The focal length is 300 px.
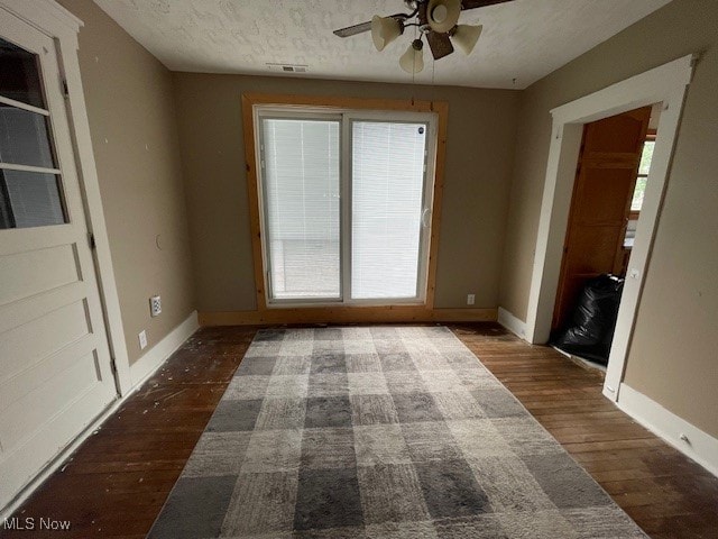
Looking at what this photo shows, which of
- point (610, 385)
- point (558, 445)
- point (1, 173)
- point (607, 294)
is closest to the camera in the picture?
point (1, 173)

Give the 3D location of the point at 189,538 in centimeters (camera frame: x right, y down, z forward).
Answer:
(-67, 106, 117)

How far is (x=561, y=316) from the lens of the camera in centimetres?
287

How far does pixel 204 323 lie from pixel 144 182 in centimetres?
155

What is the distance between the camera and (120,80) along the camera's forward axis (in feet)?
6.66

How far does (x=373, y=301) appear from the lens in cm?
336

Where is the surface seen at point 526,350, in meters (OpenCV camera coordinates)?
(1.56, 0.75, 2.75)

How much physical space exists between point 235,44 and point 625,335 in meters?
3.42

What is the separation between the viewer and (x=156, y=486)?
4.60 feet

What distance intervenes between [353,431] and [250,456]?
1.87 ft

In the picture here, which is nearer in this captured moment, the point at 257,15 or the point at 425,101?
the point at 257,15

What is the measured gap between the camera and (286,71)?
8.75 feet

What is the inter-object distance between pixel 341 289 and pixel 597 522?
2.55 meters

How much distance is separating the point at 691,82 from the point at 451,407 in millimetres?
2239

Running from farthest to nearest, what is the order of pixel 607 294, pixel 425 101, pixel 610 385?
pixel 425 101
pixel 607 294
pixel 610 385

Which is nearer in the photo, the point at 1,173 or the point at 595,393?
the point at 1,173

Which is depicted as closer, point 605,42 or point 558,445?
point 558,445

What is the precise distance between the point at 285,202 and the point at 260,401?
191 cm

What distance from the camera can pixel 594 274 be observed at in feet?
9.11

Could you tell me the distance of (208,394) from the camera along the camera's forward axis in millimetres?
2080

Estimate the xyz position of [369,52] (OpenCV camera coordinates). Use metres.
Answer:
(0.08, -1.68, 2.29)

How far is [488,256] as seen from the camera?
3.34m

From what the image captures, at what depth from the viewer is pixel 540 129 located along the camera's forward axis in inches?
108
